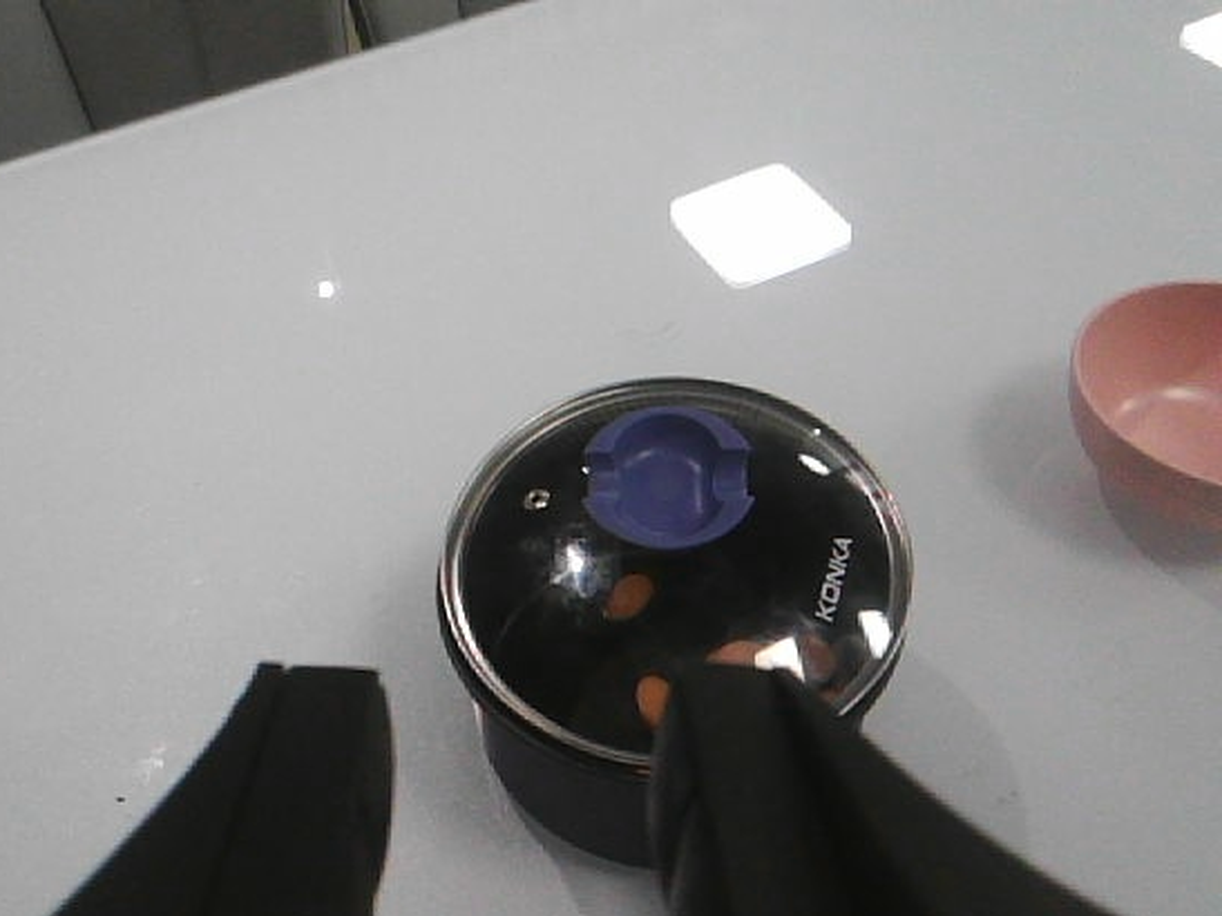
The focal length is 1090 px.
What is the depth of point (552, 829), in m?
0.434
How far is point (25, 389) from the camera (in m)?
0.650
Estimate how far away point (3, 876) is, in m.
0.446
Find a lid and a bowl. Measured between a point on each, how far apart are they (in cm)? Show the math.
Lid: pixel (657, 526), depth ≈ 36.1 cm
Bowl: pixel (1144, 389), depth ≈ 54.6 cm
Difference across the image ≈ 27.2 cm
Depth difference = 54.6 - 36.1 = 18.5 cm
Total distance = √(difference across the image² + depth difference²) = √(27.2² + 18.5²) = 32.9 cm
